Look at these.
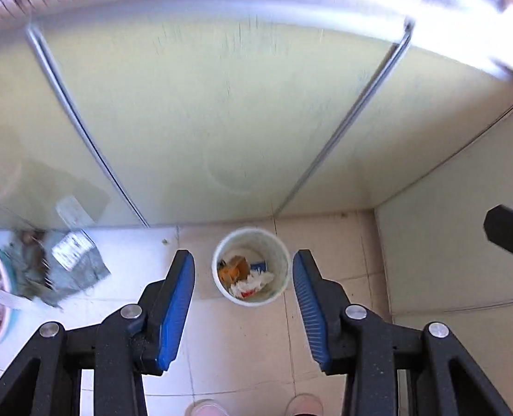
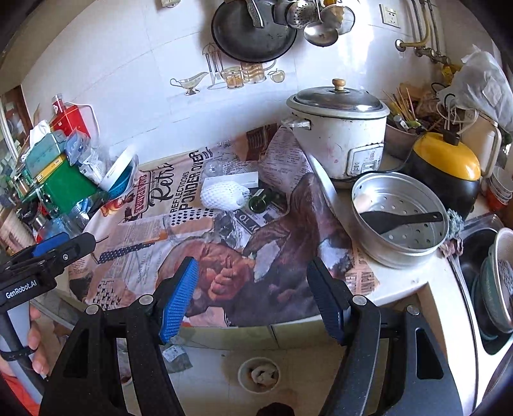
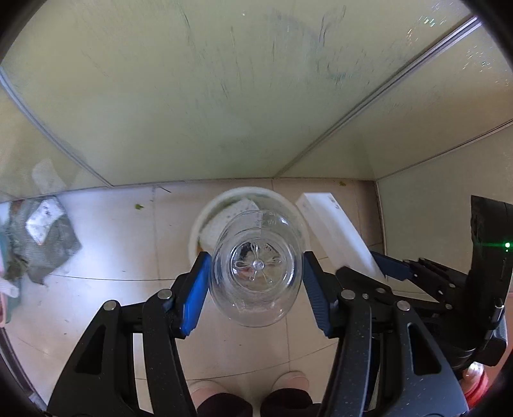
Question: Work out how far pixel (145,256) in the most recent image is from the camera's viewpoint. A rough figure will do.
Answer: 14 inches

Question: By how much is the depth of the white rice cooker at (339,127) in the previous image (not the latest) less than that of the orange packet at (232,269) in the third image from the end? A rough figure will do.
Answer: 16 inches

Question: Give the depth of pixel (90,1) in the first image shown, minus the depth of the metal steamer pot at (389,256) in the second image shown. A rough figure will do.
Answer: -5 inches

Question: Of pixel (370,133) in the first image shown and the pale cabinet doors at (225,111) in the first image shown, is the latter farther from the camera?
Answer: No

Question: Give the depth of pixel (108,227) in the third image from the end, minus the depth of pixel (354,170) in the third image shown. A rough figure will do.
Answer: 13 inches

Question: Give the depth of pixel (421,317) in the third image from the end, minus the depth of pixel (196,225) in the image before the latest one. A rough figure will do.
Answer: 7 inches

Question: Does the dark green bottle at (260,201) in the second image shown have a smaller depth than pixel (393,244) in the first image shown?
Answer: Yes

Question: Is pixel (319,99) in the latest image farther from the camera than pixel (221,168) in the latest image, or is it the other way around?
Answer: Pixel (221,168) in the latest image

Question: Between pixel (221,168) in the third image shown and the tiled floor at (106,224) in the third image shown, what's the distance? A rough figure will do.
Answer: 11 inches

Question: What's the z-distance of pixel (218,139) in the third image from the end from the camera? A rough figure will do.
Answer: 14 inches

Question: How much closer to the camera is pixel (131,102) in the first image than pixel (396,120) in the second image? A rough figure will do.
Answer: 6 inches

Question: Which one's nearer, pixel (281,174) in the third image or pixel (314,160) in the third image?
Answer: Pixel (314,160) in the third image

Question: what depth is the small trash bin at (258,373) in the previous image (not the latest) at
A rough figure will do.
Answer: 27 inches

